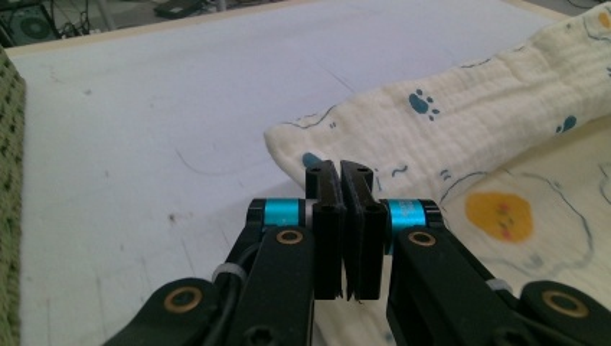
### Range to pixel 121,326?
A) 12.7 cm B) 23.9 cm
A

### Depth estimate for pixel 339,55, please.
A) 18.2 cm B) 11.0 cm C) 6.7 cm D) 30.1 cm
D

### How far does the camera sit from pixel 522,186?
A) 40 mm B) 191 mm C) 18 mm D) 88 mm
B

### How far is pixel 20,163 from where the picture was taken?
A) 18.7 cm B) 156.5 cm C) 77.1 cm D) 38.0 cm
A

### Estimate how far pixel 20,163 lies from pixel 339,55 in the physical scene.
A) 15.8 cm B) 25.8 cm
B

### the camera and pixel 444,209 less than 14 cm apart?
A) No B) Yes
A

